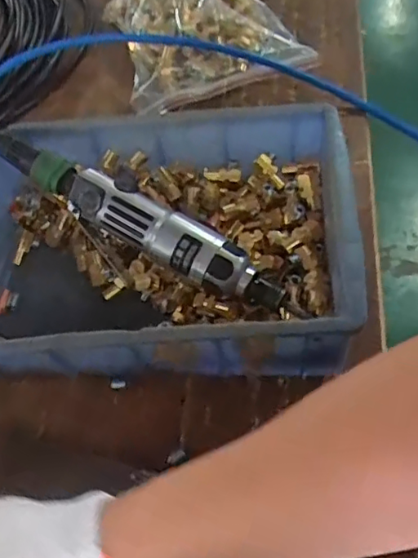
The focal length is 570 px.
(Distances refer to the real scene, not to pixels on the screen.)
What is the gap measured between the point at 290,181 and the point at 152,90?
20.2 cm

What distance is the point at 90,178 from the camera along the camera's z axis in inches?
16.88

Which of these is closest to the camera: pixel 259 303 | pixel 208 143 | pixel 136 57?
pixel 259 303

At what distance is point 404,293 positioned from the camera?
4.121ft

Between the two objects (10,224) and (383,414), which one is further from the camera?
(10,224)

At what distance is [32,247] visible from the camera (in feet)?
1.609

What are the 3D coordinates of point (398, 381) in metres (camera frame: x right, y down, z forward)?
(0.095, 0.051, 0.291)

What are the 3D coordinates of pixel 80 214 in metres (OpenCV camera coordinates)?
(-0.098, -0.049, 0.431)

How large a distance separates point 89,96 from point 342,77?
0.926 ft

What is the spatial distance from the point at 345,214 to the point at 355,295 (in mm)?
68

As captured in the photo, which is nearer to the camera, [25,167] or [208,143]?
[25,167]

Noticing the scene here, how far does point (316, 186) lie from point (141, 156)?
0.146m

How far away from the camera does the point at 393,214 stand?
1373 mm

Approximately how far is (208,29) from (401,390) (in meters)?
0.480

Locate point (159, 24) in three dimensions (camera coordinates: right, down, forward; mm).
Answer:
(-54, -280, 612)

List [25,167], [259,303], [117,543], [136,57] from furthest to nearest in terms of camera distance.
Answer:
[136,57] → [25,167] → [259,303] → [117,543]

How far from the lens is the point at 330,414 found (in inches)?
11.52

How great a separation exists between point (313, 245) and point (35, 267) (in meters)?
0.234

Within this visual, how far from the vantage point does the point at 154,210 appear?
41.4cm

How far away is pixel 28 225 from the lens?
0.490 metres

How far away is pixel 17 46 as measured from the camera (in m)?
0.651

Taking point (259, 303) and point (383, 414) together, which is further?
point (259, 303)

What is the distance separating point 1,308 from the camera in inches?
18.01
